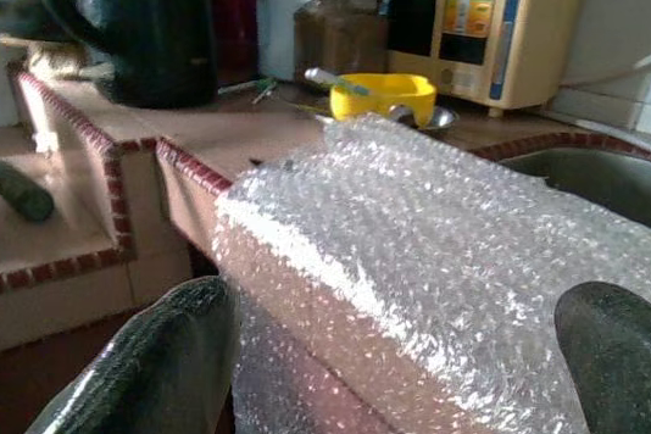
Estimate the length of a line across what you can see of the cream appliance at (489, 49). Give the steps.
True size: about 23.9 cm
Edge pixels: (390, 49), (567, 49)
Size in the image = 567 - 390 = 177 px
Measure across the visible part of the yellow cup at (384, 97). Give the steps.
True size: about 10.2 cm
Edge pixels: (330, 94), (434, 101)
Size in the image = sqrt((434 - 330)^2 + (101 - 94)^2) = 104 px
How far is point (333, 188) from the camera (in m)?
0.341
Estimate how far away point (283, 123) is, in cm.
56.1
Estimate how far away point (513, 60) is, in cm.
58.7
